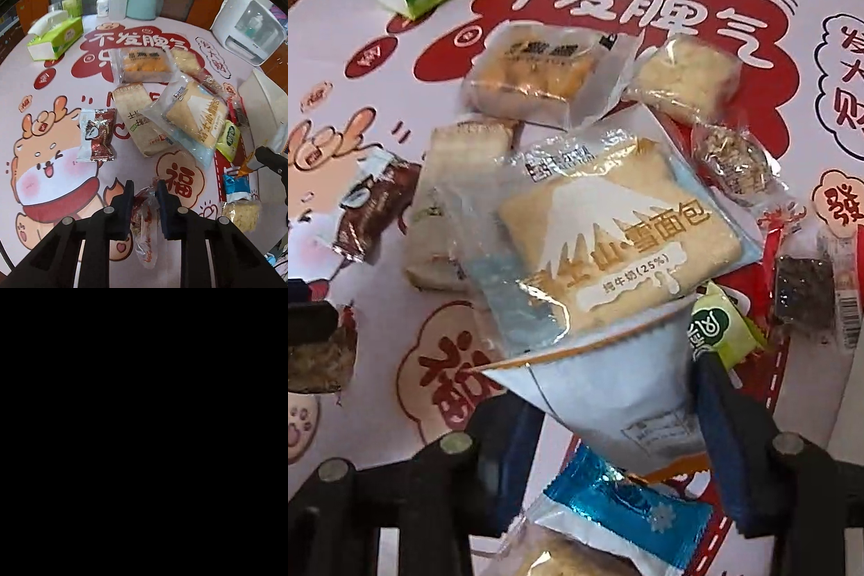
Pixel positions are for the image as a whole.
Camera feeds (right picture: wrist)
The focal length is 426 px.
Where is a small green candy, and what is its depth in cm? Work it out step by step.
Pixel: (720, 329)
Edges: (695, 302), (742, 360)
Span in pixels = sqrt((742 - 695)^2 + (360 - 302)^2) = 75 px
Actual span ≈ 3.9 cm
Depth = focal length * actual span / span in pixels = 426 * 3.9 / 75 = 22.2 cm
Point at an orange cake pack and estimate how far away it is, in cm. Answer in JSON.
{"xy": [537, 73], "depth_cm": 25.6}
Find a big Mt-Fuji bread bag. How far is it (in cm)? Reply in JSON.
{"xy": [613, 239], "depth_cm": 21.8}
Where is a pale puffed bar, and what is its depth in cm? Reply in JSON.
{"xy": [689, 80], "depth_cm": 26.7}
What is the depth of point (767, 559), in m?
0.171
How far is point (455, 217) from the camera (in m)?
0.235
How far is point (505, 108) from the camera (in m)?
0.271
